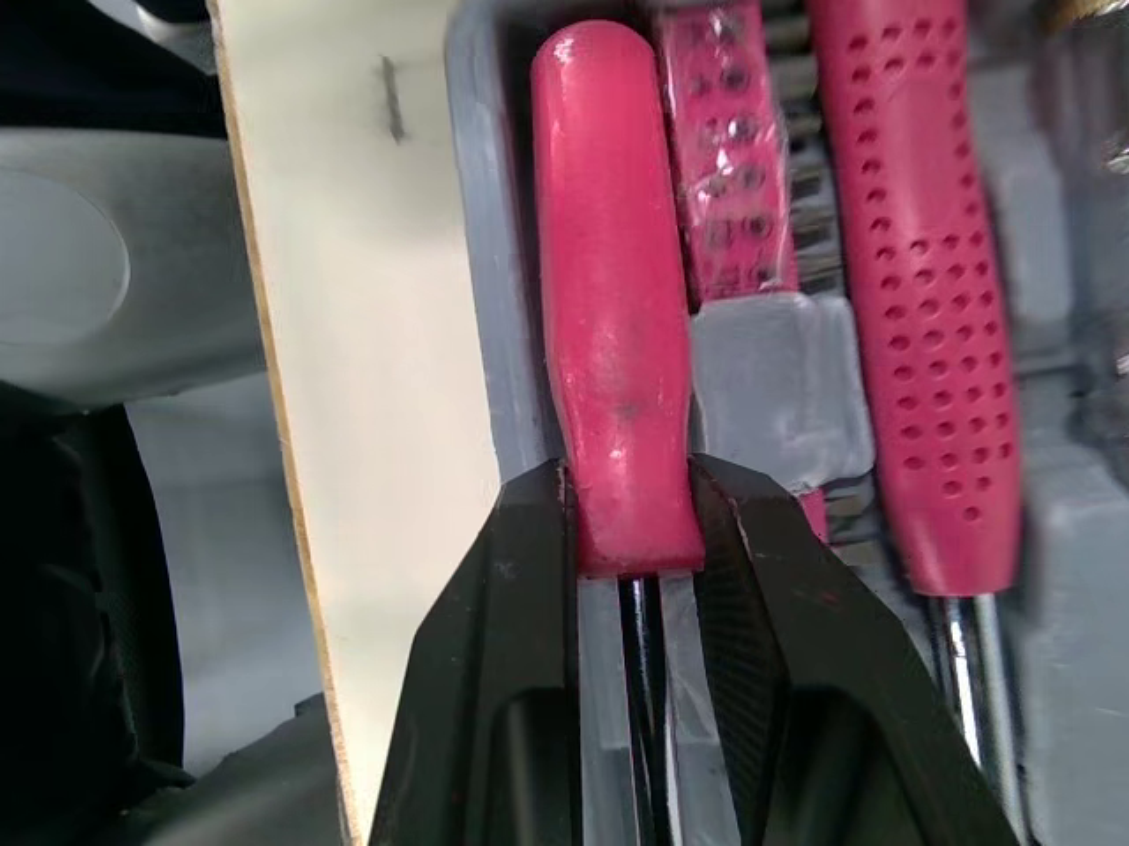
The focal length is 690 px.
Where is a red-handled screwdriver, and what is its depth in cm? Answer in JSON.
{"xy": [609, 353], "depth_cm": 9.4}
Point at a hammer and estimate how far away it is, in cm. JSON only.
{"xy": [916, 316], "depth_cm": 10.7}
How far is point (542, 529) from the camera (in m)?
0.076
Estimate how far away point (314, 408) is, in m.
0.141
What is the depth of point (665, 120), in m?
0.108
